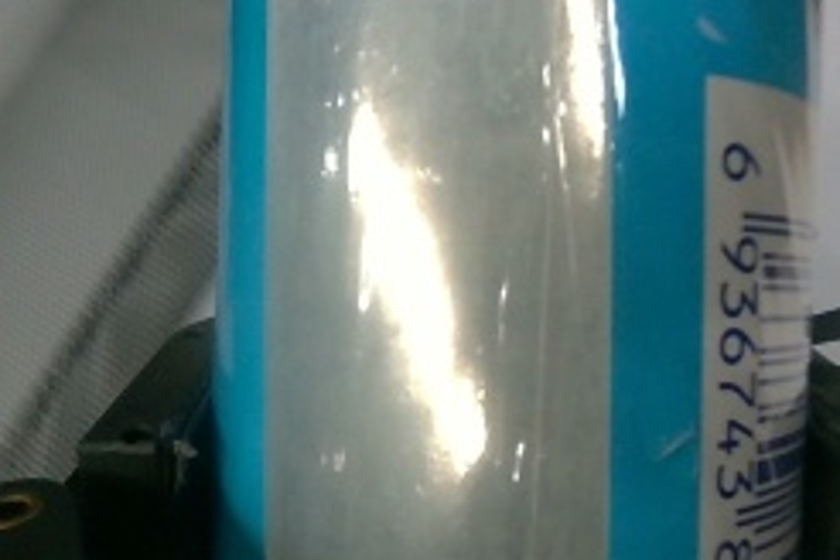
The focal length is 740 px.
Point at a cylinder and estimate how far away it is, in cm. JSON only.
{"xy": [520, 233], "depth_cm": 6.1}
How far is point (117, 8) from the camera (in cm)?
31.4
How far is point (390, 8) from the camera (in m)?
0.062
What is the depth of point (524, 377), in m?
0.061
